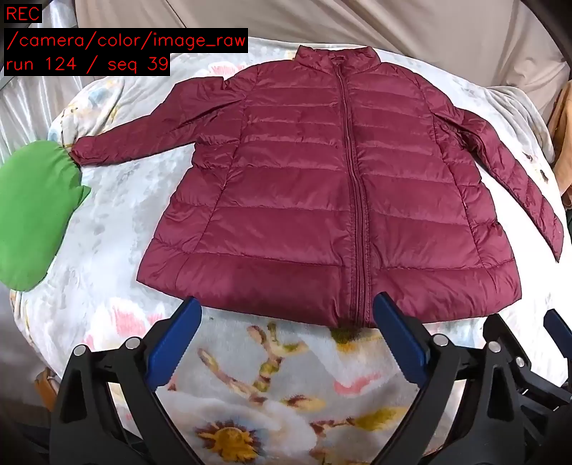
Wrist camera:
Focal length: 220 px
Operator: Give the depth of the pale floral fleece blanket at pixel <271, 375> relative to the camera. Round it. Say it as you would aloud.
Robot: seven inches
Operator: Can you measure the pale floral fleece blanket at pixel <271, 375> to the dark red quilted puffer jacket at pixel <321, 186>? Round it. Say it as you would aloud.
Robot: eight inches
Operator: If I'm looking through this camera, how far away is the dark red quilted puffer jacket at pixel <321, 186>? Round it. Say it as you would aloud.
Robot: nine inches
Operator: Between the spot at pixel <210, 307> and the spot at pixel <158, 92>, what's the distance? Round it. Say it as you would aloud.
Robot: twenty-three inches
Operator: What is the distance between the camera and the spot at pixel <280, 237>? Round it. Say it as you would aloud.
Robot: eight inches
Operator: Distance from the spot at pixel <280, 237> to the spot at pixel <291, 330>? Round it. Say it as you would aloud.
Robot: four inches
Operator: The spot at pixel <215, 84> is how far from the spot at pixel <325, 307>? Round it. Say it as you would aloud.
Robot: seventeen inches
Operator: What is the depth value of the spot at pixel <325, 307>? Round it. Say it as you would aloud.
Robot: seven inches
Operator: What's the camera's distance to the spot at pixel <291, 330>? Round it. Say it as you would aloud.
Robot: eight inches
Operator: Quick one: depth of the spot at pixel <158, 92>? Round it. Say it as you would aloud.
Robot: seventeen inches
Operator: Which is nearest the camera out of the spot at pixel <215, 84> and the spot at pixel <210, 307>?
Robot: the spot at pixel <210, 307>
